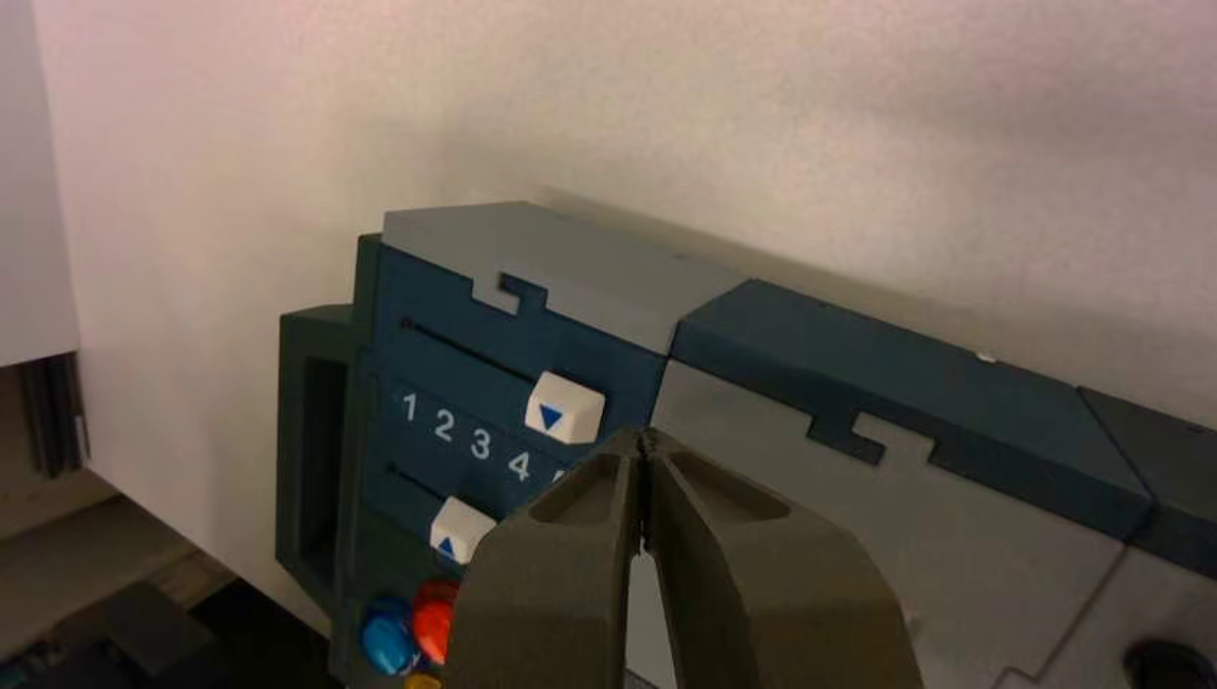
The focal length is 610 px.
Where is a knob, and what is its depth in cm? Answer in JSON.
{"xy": [564, 409], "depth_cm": 15.7}
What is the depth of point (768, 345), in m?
0.148
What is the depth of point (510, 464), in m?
0.187
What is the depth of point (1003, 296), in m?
0.190
